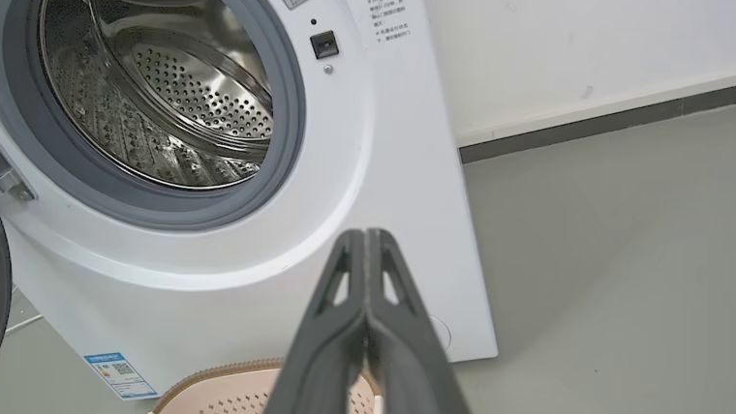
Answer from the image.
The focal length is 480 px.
### the camera and the dark skirting at (612, 120) less than 50 cm apart?
[a] No [b] Yes
a

### the camera and the point at (15, 371) less than 210 cm apart?
[a] No [b] Yes
b

### the camera and the point at (194, 265) less than 100 cm apart?
[a] Yes [b] No
a

